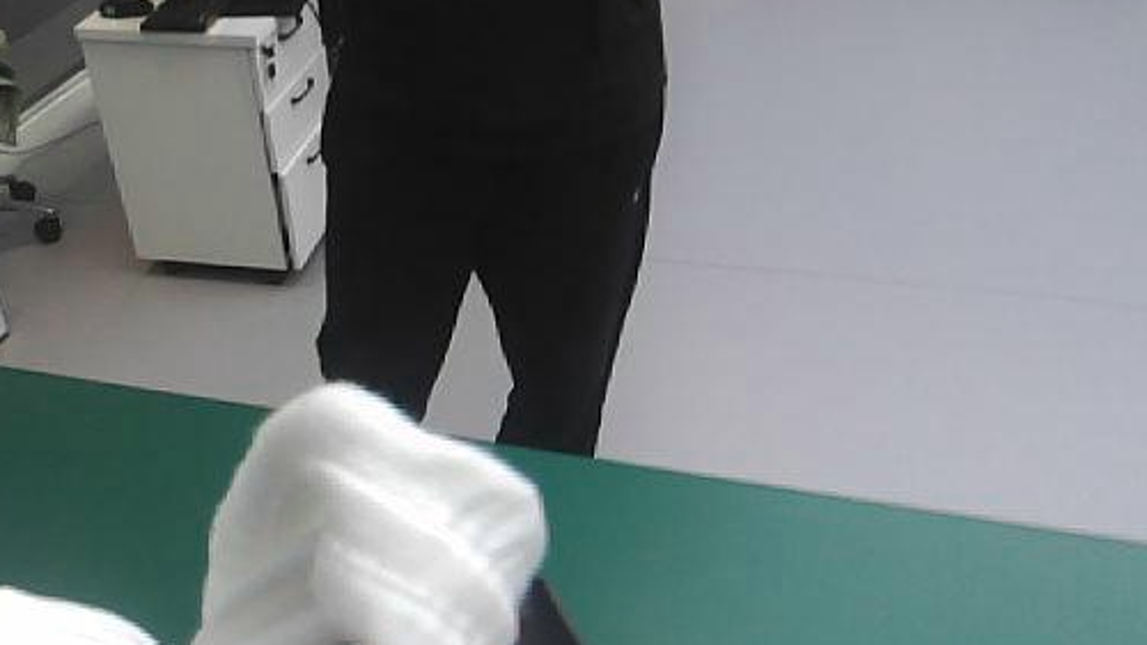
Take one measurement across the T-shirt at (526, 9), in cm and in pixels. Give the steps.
Actual span ~ 31.1 cm
Opposite edges: (347, 9), (659, 9)
Apparent span = 659 - 347 = 312 px
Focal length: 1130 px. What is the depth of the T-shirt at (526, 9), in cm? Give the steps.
Depth = focal length * actual span / apparent span = 1130 * 31.1 / 312 = 112.6 cm
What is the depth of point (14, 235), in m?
2.934
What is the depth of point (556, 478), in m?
0.870
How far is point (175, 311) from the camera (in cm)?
258.9
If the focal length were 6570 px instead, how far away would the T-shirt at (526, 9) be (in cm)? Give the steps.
Depth = focal length * actual span / apparent span = 6570 * 31.1 / 312 = 654.9 cm
